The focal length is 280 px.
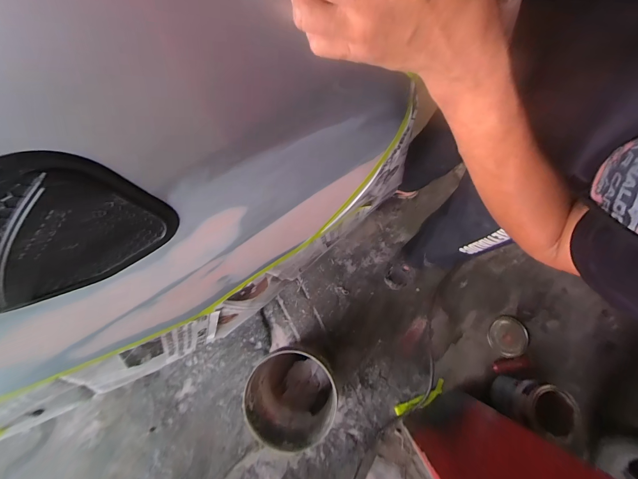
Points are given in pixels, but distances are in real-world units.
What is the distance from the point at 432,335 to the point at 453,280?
249 millimetres

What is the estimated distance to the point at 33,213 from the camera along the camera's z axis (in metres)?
0.23

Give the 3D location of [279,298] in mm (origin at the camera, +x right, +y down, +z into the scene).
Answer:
(-174, 259, 1238)

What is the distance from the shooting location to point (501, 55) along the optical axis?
199 millimetres

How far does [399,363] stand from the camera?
3.611 feet

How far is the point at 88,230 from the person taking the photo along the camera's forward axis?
0.28 meters

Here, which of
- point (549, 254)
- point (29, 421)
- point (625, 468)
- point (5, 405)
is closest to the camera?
point (549, 254)

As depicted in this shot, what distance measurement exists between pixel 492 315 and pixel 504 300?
0.281 ft

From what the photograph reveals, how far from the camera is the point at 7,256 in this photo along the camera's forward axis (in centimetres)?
24.6

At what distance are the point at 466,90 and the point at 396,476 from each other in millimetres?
1293

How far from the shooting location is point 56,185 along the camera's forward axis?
0.22 m

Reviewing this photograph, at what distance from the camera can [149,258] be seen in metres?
0.37

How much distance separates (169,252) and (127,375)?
50.3 centimetres

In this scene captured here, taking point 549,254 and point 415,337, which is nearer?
point 549,254

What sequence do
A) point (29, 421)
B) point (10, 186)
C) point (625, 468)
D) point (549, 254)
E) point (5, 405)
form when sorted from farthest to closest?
1. point (625, 468)
2. point (29, 421)
3. point (5, 405)
4. point (549, 254)
5. point (10, 186)

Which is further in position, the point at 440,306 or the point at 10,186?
the point at 440,306

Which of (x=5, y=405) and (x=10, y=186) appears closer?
(x=10, y=186)

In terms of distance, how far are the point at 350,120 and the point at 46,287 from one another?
1.340 feet

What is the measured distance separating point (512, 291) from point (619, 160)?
3.771ft

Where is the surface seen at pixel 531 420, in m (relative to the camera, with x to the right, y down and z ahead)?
(0.659, 0.559, 0.873)

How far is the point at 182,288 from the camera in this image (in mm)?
458

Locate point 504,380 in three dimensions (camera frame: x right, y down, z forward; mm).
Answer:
(672, 509, 1021)

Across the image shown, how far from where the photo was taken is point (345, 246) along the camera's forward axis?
1.26 metres
